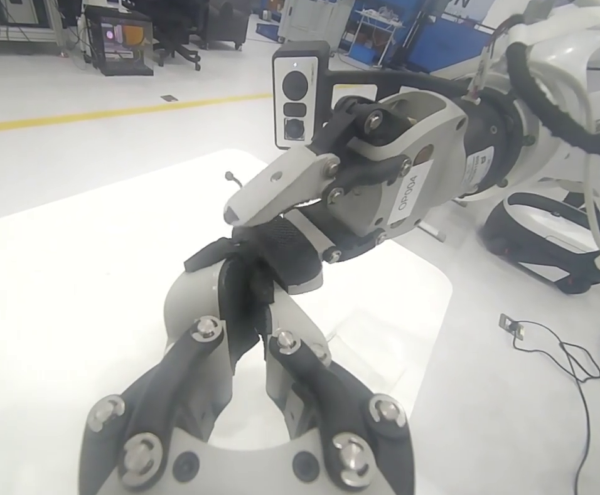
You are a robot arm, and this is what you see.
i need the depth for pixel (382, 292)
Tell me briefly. That's 51 cm.
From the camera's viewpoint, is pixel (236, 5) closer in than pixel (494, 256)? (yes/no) No
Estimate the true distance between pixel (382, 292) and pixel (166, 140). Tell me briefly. 201 cm
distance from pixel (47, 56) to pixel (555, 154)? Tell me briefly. Somewhere around 347 cm.
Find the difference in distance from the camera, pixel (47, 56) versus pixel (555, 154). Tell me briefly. My estimate is 201 cm.
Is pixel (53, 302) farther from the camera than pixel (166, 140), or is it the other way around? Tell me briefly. pixel (166, 140)
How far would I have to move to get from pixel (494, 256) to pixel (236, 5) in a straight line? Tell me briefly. My estimate is 417 cm.
